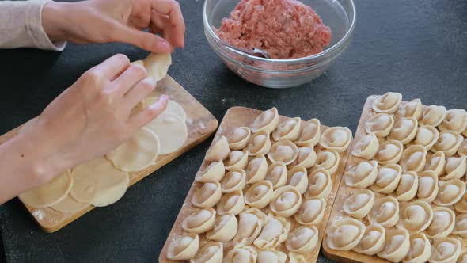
**what is distance of the metal spoon near 246,51 to the camera**
Close to 100.6 centimeters.

**How far does the camera sit from the round dough disc near 98,182?**
Its depth is about 93.6 centimeters.

**How wide should I open the fingers to get around the round dough disc near 98,182?**
roughly 6.3 centimeters

